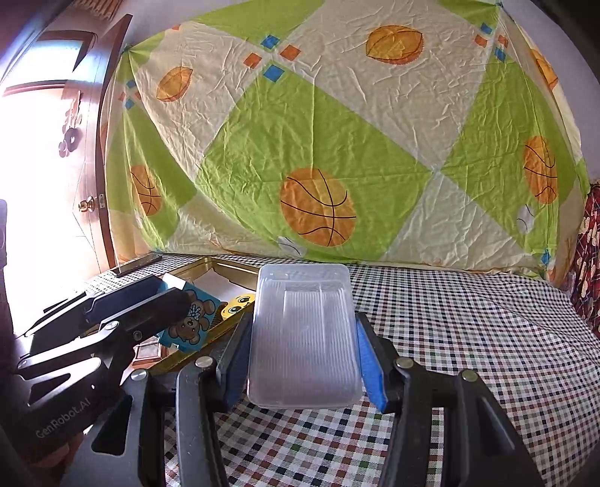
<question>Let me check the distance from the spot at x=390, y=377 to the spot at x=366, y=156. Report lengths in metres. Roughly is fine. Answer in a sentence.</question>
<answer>A string stretched from the spot at x=390, y=377 to the spot at x=366, y=156 would measure 0.41 metres.</answer>
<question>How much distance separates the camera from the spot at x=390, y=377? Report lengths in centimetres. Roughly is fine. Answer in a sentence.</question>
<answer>The z-distance from the camera to the spot at x=390, y=377 is 7 centimetres.</answer>
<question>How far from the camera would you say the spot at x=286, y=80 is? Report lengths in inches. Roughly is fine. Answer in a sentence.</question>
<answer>From the lens, the spot at x=286, y=80 is about 15 inches away.</answer>
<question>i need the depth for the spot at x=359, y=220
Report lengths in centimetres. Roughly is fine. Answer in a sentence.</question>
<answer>Along the camera's viewing axis, the spot at x=359, y=220 is 43 centimetres out.</answer>
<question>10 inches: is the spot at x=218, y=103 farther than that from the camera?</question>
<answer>yes</answer>
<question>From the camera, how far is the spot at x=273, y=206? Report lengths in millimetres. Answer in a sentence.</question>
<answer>Relative to the camera, the spot at x=273, y=206 sits at a depth of 468 millimetres.</answer>
